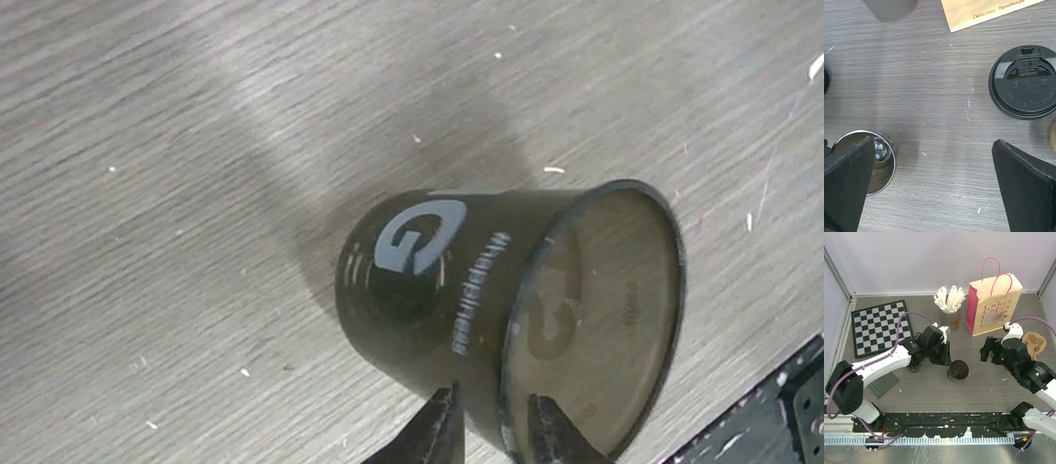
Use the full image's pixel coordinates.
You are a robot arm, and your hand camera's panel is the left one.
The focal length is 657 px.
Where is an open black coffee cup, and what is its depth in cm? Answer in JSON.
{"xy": [444, 301], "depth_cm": 17.5}
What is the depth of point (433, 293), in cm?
18.0
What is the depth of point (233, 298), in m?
0.224
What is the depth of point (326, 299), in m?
0.241
